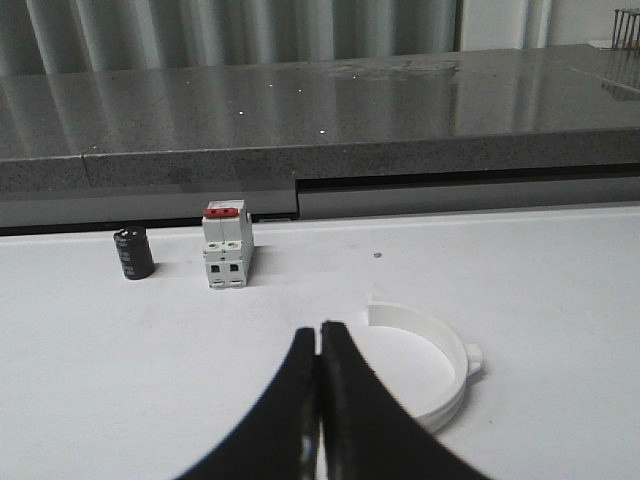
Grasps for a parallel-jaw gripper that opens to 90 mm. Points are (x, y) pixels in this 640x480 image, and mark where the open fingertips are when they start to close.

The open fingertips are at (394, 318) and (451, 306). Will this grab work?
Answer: No

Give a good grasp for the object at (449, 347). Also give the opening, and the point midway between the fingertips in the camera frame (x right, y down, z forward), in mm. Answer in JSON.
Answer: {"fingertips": [[432, 357], [485, 348]], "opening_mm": 41, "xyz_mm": [106, 93, 367]}

